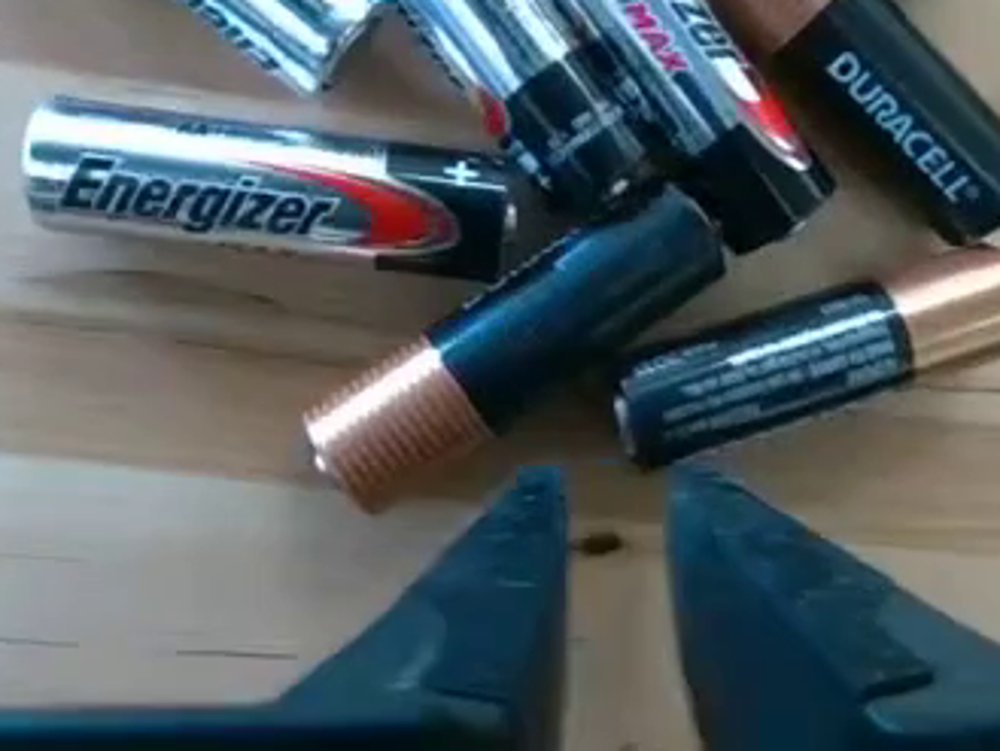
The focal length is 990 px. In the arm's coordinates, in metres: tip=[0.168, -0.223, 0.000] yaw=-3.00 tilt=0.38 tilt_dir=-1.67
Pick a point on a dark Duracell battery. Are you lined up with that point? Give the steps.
Dark Duracell battery: at (810, 13)
Spot straight below the gripper: (615, 486)
Gap right in the picture: about 0.021 m
Gap up in the picture: about 0.054 m
Picture right, in the arm's axes = (cos(yaw), sin(yaw)) = (cos(-3.00), sin(-3.00)) = (-0.990, -0.141)
Picture up, in the arm's axes = (-sin(yaw), cos(yaw)) = (0.141, -0.990)
Move = gap right * picture right + gap up * picture up = 0.021 * (-0.990, -0.141) + 0.054 * (0.141, -0.990) = (-0.013, -0.056) m
Goal = tip + move = (0.168, -0.223) + (-0.013, -0.056) = (0.155, -0.279) m
Length of the move = sqrt((-0.013)^2 + (-0.056)^2) = 0.057 m
Lined up (within 0.02 m)? 0.057 >= 0.02, so no
